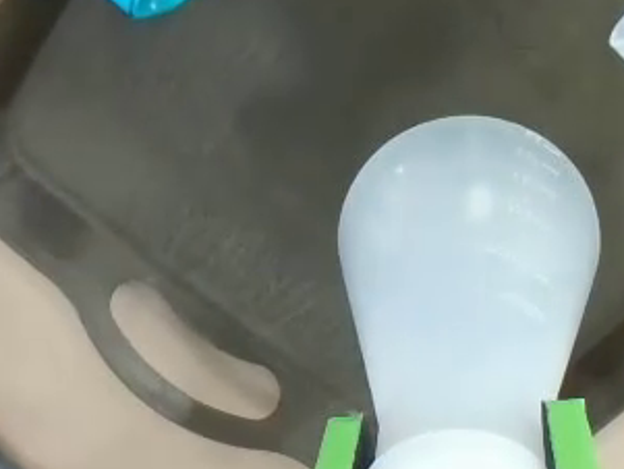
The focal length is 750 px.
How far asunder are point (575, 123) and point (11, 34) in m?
0.22

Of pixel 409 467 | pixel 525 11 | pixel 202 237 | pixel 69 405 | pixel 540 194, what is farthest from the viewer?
pixel 69 405

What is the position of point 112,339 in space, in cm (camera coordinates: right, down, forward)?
(-8.3, 4.3, 30.3)

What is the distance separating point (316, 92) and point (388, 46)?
0.105ft

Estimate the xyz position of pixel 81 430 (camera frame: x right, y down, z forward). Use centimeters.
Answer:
(-12.1, 10.0, 37.1)

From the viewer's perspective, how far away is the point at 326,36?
26.7cm

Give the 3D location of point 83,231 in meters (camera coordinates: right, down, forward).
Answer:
(-0.098, -0.002, 0.313)

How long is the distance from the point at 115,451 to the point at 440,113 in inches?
9.44

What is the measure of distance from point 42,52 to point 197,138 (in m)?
0.07

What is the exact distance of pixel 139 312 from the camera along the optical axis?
1.083 ft

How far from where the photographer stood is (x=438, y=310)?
0.16 metres

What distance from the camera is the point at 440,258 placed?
0.580 ft

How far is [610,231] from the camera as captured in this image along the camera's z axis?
277 mm

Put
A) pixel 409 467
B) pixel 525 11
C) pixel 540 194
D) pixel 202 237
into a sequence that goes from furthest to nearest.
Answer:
pixel 202 237, pixel 525 11, pixel 540 194, pixel 409 467

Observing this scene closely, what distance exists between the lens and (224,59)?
0.28 m

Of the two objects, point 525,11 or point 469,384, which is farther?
point 525,11

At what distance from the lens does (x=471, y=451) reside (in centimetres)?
12.3

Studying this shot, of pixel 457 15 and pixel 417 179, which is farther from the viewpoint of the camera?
pixel 457 15

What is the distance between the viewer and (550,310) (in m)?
0.17

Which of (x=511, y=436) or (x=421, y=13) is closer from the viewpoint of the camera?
(x=511, y=436)

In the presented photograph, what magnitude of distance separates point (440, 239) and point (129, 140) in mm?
160

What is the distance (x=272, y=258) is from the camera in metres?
0.31

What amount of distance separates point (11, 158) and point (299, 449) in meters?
0.18
